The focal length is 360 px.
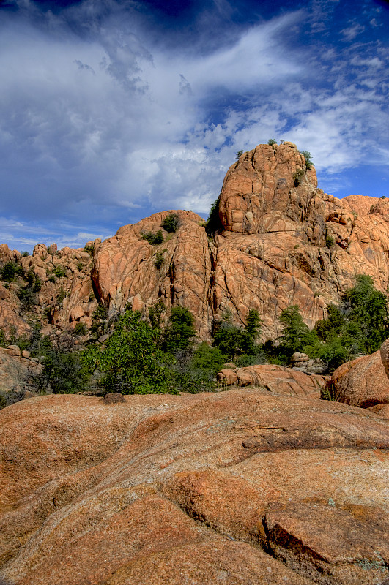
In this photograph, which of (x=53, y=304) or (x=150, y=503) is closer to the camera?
(x=150, y=503)

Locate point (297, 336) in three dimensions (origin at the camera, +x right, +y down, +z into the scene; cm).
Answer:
(979, 420, 3369)

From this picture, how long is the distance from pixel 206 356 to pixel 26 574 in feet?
87.3

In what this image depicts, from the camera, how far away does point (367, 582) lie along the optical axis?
291 centimetres

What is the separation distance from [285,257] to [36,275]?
3643 centimetres

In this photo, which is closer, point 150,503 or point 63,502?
point 150,503

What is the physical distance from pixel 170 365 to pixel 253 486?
63.4ft

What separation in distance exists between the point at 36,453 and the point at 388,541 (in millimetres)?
6299

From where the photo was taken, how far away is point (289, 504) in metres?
3.96

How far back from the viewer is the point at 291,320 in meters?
35.8

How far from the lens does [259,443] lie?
17.9 feet

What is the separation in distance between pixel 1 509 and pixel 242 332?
30.1 meters

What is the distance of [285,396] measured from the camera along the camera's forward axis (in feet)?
26.7

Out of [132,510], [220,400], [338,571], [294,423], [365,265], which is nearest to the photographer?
[338,571]

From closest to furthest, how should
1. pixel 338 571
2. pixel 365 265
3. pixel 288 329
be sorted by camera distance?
pixel 338 571
pixel 288 329
pixel 365 265

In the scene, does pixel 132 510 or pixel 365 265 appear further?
pixel 365 265

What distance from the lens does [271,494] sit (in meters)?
4.18

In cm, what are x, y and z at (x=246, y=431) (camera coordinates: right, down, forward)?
(87, 232, 595)

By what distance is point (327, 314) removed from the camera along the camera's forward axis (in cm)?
3869

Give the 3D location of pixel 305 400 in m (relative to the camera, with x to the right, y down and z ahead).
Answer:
(2.42, 2.34, 7.71)

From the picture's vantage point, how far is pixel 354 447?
17.5 feet

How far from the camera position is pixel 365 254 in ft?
150

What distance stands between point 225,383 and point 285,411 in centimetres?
1669
